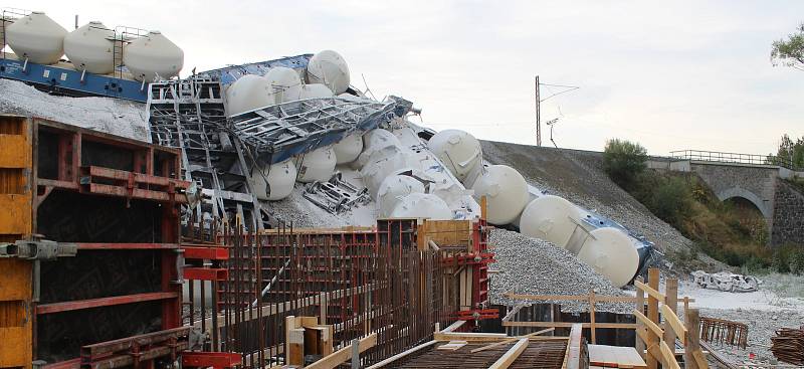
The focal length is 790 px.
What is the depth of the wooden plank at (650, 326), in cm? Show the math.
Endpoints: (633, 313), (663, 334)
Real size: about 33.5 cm
Size in the image = sqrt((663 - 633)^2 + (334 - 313)^2) = 37 px
Distance from the camera = focal length * real size / size in the image = 790 * 33.5 / 37 = 715.3 cm
